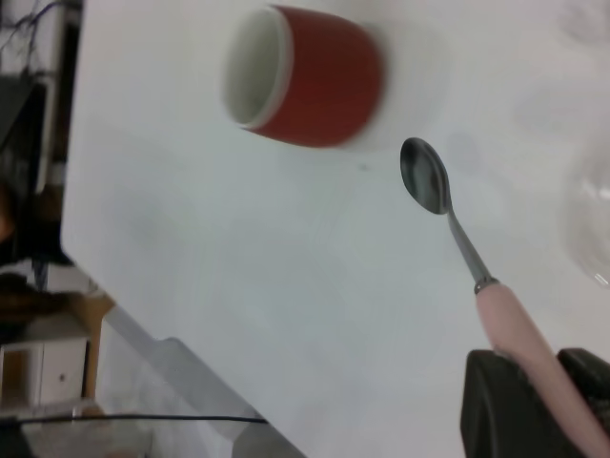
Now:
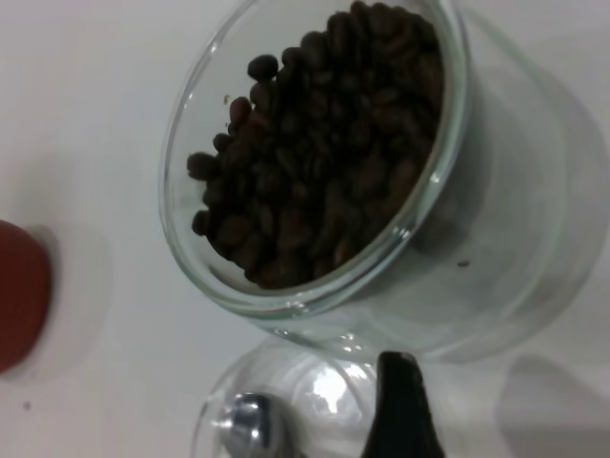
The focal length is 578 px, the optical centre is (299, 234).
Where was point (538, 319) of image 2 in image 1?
out of view
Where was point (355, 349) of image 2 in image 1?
out of view
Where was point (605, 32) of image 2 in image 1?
out of view
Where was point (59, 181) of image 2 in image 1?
out of view
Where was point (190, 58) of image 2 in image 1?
out of view
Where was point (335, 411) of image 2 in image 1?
out of view
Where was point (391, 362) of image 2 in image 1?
on the gripper
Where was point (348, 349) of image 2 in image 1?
out of view
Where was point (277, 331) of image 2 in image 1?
out of view
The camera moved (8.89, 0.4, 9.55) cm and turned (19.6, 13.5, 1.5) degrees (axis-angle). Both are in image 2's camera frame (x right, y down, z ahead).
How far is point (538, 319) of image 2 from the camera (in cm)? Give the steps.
Match in image 1: out of view, so can't triangulate
Estimated depth: about 16.8 cm
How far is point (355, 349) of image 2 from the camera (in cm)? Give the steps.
Match in image 1: out of view, so can't triangulate
Estimated depth: about 20.2 cm
